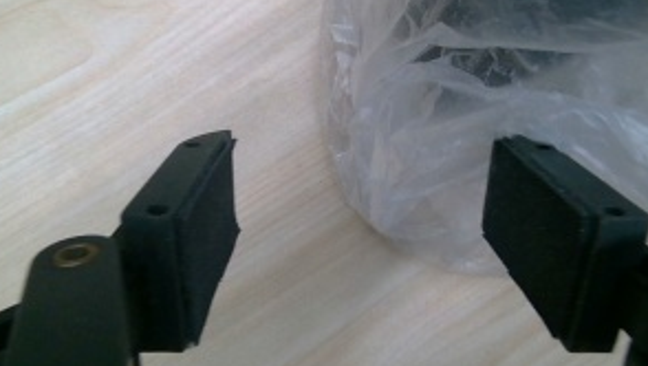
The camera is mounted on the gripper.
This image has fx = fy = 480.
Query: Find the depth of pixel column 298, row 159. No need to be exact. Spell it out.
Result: one hundred sixty-four millimetres
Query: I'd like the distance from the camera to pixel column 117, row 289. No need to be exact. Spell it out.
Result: sixty-five millimetres
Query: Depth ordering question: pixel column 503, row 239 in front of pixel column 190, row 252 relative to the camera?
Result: no
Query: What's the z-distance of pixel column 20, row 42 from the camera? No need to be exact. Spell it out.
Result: one hundred sixty-three millimetres
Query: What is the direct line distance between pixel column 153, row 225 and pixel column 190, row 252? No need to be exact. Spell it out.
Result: eight millimetres
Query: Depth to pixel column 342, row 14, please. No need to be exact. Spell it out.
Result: one hundred seventy-four millimetres
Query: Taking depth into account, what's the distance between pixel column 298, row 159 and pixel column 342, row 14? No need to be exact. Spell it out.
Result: fifty-seven millimetres
